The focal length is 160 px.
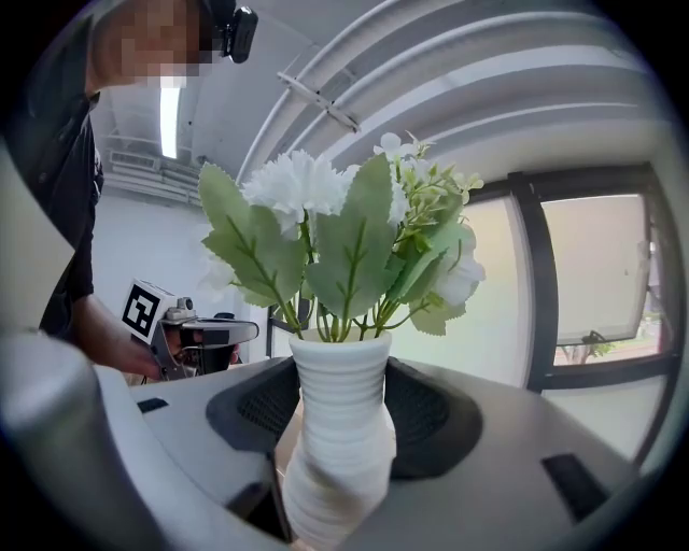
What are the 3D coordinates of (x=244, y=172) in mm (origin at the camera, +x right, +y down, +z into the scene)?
(-633, -674, 849)

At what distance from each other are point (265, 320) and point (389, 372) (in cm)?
232.9

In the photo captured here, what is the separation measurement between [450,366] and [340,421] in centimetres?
86.4

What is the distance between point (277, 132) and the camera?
60.2 centimetres

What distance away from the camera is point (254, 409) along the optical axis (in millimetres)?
50

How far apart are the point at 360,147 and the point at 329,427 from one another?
101.1 centimetres

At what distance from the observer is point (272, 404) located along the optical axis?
6.2 centimetres

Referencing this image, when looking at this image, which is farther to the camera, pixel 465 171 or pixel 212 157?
pixel 212 157

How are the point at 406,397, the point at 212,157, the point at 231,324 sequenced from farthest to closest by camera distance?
the point at 212,157 → the point at 231,324 → the point at 406,397

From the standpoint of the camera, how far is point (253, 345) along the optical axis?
191.0cm

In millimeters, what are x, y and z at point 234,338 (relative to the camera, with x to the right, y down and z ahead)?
(-150, 84, 193)

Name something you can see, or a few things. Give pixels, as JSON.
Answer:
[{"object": "ribbed white vase", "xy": [336, 431]}]

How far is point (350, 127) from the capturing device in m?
0.58

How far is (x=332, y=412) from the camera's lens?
2.88 inches

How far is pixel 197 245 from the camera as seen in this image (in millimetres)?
2179

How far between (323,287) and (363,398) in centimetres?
6.2

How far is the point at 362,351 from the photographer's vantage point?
0.07 meters

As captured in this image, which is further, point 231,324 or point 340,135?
point 340,135
